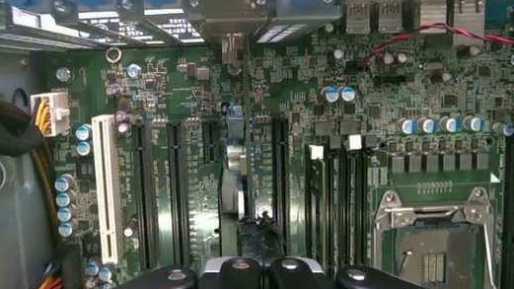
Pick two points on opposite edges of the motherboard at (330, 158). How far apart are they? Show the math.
True size ≈ 27.4 cm
Edge pixels: (54, 147), (504, 165)
Size in the image = √((504 − 54)² + (165 − 147)²) = 450 px
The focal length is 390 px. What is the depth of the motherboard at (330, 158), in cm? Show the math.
Depth = focal length × true size ÷ size in the image = 390 × 27.4 ÷ 450 = 23.7 cm
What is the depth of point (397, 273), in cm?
24.1
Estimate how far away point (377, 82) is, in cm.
22.4
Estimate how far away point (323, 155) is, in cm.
22.1
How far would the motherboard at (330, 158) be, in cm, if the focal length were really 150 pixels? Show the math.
Depth = focal length × true size ÷ size in the image = 150 × 27.4 ÷ 450 = 9.1 cm
